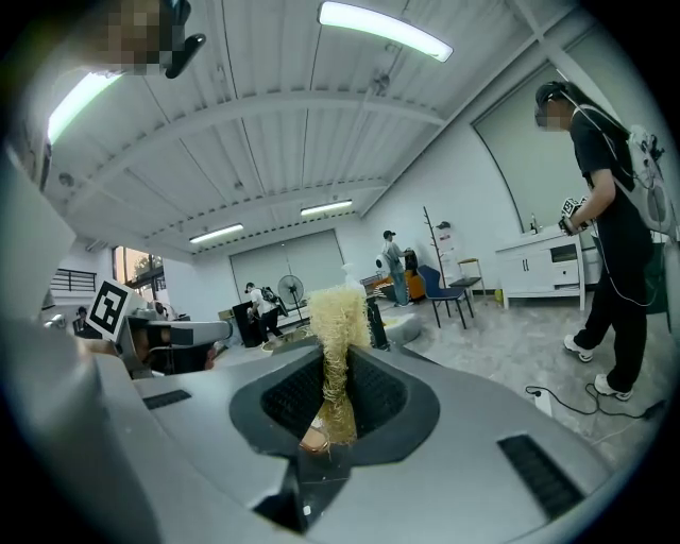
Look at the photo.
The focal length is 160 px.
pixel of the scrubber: <337, 319>
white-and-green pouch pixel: Not in frame
